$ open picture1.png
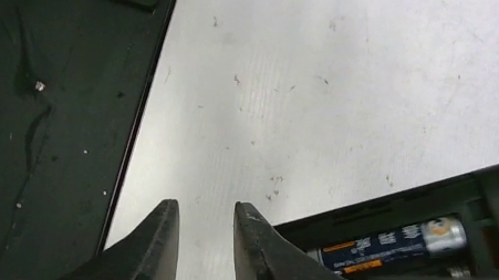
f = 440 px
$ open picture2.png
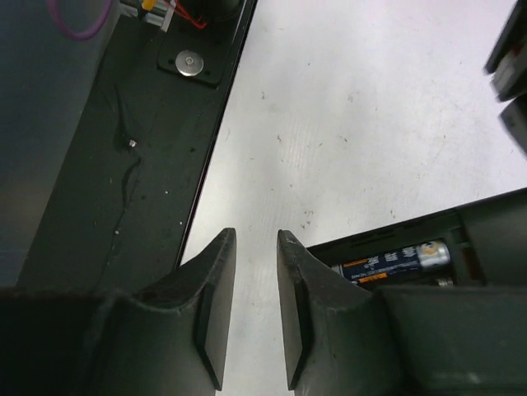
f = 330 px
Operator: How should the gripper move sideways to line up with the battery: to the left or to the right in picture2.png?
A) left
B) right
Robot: B)
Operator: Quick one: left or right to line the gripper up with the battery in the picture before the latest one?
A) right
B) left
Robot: A)
